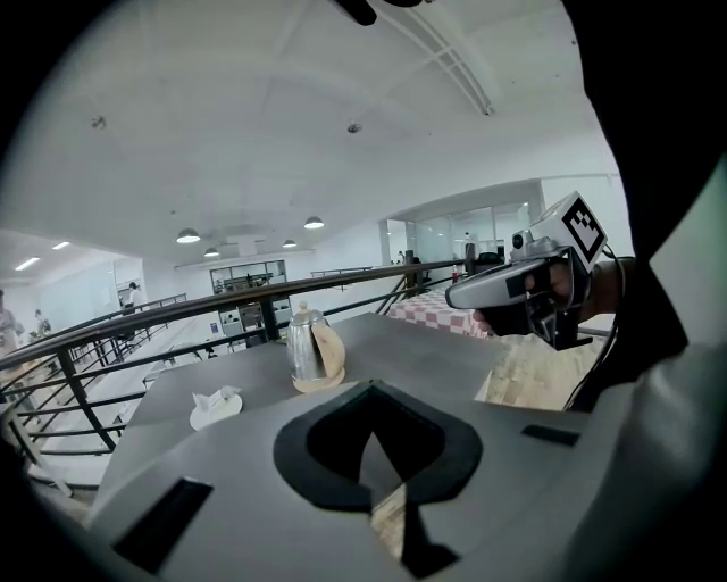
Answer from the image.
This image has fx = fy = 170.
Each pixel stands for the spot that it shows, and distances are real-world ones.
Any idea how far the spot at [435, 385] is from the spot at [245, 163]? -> 4.407 m
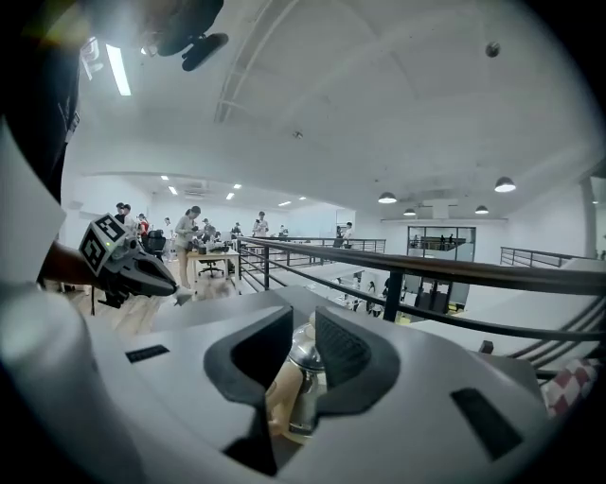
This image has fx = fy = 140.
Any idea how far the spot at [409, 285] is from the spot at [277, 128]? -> 8.272 m
